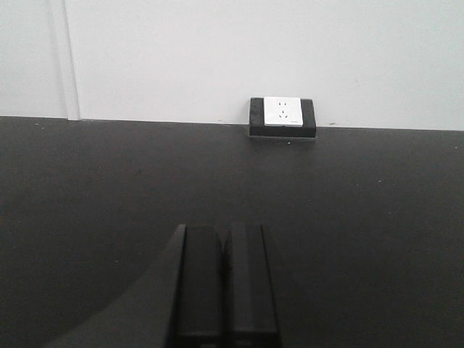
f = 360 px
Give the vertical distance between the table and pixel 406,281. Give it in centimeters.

0 cm

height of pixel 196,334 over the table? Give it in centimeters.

19 cm

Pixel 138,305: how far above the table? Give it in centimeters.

20 cm

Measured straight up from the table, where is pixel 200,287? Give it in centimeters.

19 cm

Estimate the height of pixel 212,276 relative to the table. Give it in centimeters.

19 cm

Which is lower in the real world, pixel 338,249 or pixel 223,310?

pixel 338,249

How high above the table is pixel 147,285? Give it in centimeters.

19 cm

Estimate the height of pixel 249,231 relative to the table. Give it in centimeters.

19 cm

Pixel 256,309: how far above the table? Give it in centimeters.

19 cm

